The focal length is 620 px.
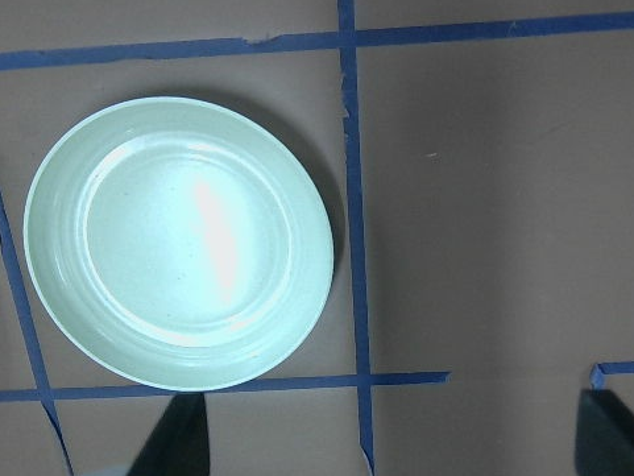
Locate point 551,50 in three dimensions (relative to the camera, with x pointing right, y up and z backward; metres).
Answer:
(0.142, 0.113, -0.370)

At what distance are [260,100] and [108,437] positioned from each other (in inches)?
11.08

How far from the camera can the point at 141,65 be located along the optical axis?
0.388 metres

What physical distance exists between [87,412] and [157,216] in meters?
0.171

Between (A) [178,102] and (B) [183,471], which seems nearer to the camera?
(B) [183,471]

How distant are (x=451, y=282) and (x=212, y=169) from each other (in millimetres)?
177

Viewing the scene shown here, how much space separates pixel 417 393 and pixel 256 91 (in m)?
0.241

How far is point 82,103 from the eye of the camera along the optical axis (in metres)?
0.397

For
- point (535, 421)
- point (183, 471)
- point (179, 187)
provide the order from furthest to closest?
point (535, 421) > point (179, 187) > point (183, 471)

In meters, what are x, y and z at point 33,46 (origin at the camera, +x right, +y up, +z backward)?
(-0.173, 0.117, -0.389)

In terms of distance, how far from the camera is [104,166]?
0.399 m

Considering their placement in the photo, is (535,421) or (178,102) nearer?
(178,102)

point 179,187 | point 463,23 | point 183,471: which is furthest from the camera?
point 179,187

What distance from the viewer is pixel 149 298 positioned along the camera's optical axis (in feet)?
1.405

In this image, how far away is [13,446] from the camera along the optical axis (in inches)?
19.00

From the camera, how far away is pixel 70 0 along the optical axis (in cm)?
37.9

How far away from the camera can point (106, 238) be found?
41.6 centimetres

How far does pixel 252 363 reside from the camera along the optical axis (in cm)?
42.5

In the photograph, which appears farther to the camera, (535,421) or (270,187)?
(535,421)

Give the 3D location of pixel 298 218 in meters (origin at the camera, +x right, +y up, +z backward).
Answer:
(-0.012, 0.013, -0.400)

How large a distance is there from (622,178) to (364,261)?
17.6cm

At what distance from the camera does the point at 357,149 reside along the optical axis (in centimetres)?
39.6

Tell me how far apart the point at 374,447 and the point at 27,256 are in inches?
11.02
